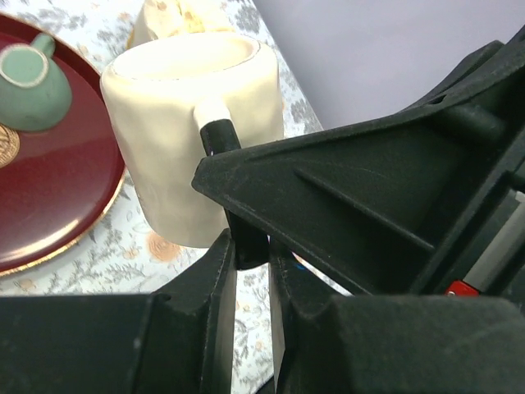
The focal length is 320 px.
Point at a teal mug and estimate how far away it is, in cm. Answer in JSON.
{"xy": [35, 89], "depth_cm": 33.3}
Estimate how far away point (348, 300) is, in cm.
3.4
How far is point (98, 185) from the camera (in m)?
0.393
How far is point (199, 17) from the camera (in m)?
0.395
